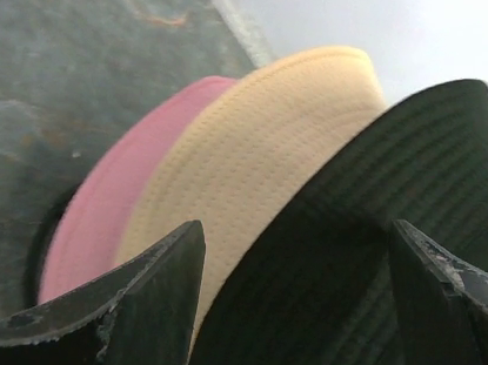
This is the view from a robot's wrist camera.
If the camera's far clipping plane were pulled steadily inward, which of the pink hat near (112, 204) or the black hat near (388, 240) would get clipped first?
the pink hat

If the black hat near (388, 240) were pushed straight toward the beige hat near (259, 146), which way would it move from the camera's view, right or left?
left

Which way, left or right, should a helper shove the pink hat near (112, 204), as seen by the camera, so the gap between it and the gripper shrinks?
right

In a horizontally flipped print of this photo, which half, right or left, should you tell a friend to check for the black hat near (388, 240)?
left

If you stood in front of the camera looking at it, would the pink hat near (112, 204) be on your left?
no

